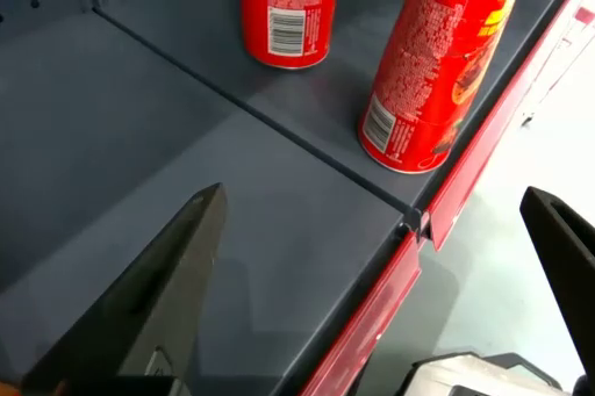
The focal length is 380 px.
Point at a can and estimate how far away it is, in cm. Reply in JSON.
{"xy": [445, 36], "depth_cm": 17.8}
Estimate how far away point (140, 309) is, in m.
0.080
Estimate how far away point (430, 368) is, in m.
0.884
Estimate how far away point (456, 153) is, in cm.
27.8
